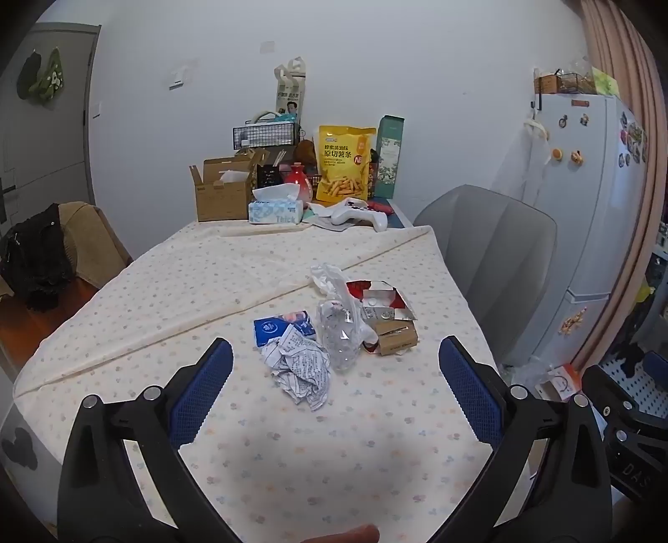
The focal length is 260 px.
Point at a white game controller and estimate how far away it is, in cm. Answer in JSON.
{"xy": [379, 219], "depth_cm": 67.2}
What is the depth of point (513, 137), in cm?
93.4
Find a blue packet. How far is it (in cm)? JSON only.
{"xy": [272, 327], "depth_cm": 31.0}
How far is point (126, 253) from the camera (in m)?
0.577
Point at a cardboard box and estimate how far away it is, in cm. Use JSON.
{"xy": [219, 200], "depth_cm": 67.7}
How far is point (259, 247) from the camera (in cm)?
55.7
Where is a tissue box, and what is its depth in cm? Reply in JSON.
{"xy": [277, 211], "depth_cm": 66.1}
